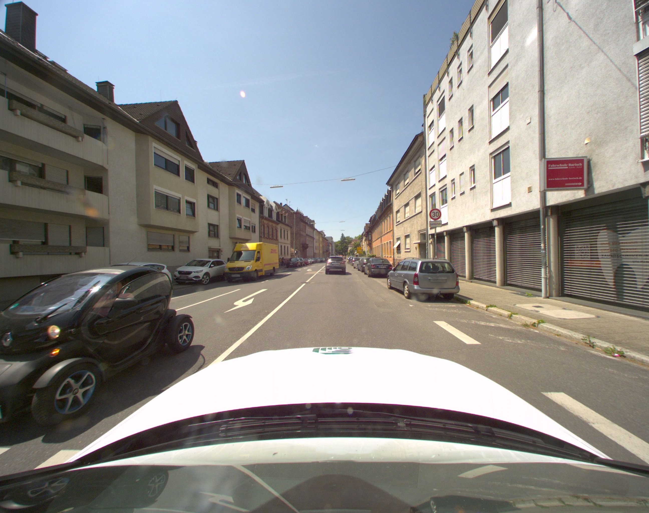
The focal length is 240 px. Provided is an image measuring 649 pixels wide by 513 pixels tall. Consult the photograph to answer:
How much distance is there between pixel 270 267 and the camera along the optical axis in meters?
19.8

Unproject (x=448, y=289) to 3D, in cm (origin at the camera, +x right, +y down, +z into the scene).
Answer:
(394, 111, 802)

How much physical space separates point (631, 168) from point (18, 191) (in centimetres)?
1921

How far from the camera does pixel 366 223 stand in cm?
7362

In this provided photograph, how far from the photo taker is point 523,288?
8.85 metres

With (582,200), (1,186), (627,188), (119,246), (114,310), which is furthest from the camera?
(119,246)

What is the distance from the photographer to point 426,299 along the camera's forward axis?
333 inches

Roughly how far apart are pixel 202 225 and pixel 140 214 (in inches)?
264

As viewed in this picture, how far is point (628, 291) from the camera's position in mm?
5643

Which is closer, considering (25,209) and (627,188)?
(627,188)

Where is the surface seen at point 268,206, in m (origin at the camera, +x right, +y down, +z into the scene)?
(-9.75, -7.71, 39.32)

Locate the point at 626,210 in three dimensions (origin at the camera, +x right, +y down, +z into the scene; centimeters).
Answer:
(692, -102, 565)

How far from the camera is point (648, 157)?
16.2 ft

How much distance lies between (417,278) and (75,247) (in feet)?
50.1

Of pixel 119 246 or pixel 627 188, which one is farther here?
pixel 119 246

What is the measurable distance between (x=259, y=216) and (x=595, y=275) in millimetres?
34694

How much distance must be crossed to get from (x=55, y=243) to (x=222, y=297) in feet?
32.1

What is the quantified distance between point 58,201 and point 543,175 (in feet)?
59.7

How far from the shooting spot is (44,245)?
37.8 feet

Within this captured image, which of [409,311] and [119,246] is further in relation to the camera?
[119,246]

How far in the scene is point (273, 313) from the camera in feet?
21.8

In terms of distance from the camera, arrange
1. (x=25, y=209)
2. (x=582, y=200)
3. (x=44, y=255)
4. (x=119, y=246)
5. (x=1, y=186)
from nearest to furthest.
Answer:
(x=582, y=200) → (x=1, y=186) → (x=25, y=209) → (x=44, y=255) → (x=119, y=246)

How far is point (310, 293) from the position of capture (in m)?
10.2
